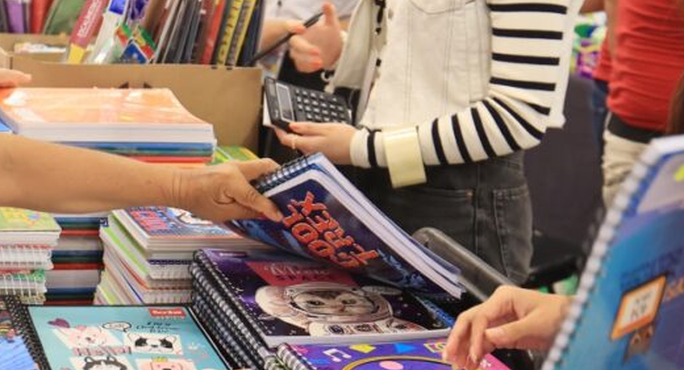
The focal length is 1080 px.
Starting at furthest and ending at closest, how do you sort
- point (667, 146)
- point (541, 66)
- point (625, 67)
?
1. point (625, 67)
2. point (541, 66)
3. point (667, 146)

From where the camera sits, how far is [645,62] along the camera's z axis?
132 inches

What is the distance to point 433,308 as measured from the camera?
159 centimetres

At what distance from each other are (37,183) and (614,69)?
2312 millimetres

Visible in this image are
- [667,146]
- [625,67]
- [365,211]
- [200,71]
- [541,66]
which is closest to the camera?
[667,146]

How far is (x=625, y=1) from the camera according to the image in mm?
3405

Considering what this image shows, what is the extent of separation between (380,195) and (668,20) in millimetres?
1609

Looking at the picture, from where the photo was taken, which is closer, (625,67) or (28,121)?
(28,121)

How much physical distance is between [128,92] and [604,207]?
1.40 metres

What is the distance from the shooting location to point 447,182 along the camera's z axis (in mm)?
1940

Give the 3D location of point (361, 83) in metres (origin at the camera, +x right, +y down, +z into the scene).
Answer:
(0.04, -0.21, 2.24)

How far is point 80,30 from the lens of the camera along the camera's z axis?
2513 millimetres

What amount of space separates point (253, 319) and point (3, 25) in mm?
1722

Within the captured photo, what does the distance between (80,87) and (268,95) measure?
1.48 feet

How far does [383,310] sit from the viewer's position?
1564 millimetres

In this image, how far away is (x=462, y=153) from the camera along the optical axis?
1.86 m

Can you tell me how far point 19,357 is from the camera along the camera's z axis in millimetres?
1239

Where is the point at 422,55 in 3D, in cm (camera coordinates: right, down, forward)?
(14, -22, 192)

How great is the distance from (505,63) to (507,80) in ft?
0.10

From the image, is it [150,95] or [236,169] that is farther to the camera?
[150,95]

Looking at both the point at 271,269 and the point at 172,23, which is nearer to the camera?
the point at 271,269

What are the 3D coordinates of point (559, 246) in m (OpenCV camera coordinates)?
(0.84, 0.24, 4.32)

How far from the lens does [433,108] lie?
6.31ft
